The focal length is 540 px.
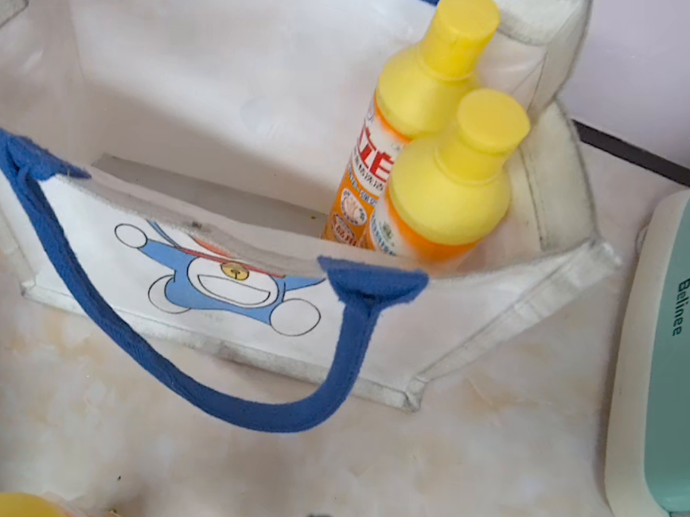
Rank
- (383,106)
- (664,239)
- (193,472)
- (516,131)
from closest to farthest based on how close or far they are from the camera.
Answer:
(516,131) → (383,106) → (193,472) → (664,239)

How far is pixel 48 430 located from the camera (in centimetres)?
35.2

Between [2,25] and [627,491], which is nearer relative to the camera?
[2,25]

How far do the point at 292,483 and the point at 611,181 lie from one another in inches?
15.48

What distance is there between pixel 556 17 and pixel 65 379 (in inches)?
14.71

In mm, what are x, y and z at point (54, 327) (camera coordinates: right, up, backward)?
(-228, -51, -381)

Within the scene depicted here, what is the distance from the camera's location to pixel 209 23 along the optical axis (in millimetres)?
352

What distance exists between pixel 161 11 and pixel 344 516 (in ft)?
1.128

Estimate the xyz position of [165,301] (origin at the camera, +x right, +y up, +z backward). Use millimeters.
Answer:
(-133, -29, -375)

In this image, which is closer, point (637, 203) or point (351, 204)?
point (351, 204)

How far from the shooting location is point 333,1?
335mm

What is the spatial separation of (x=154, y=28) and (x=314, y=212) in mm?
197

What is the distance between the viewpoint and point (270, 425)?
31.1cm

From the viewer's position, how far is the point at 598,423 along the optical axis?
1.491ft

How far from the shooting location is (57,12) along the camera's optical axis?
0.290 metres

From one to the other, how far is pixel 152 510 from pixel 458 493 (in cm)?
21.6

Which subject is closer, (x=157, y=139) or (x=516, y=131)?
(x=516, y=131)

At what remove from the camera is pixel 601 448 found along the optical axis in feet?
1.465

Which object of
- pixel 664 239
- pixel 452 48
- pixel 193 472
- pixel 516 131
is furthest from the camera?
pixel 664 239

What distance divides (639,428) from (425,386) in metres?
0.140

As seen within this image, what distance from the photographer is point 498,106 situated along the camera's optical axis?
0.236m

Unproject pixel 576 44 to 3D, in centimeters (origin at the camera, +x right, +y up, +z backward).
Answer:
(9.8, 8.9, -26.5)

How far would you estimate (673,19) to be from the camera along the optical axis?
53.6 cm
